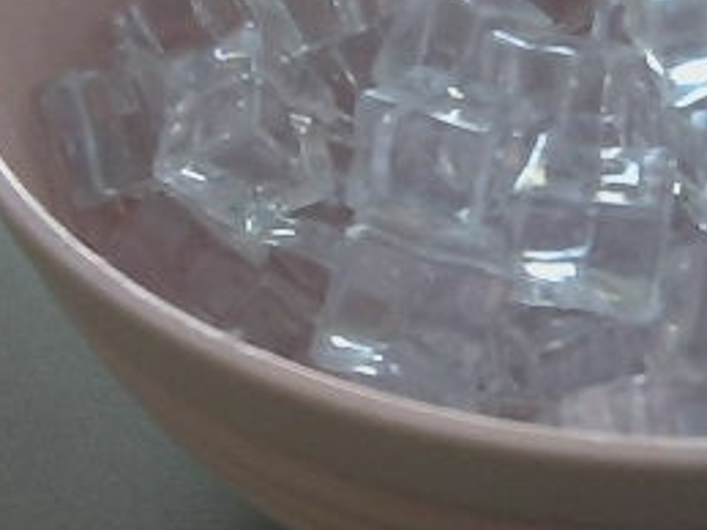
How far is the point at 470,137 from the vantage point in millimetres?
195

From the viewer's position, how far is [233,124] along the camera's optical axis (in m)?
0.20

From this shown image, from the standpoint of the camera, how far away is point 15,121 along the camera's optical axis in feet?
0.65

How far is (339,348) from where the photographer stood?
182mm

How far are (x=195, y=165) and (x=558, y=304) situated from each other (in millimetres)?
59

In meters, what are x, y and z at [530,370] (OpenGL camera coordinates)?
(0.025, -0.015, -0.179)

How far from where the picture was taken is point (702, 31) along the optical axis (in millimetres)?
197

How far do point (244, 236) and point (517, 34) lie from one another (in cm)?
5.8

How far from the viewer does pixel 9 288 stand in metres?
0.28

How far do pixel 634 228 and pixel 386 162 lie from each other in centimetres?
3.9

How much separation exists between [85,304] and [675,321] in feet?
0.27

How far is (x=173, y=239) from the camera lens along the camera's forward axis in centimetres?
20.0

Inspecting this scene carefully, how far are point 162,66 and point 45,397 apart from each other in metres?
0.08

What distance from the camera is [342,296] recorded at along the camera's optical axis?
181 millimetres

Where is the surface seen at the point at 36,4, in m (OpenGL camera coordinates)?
(-0.052, 0.043, -0.211)

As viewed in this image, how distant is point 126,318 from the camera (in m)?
0.14

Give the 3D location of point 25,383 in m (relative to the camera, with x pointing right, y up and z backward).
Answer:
(-0.064, -0.023, -0.258)
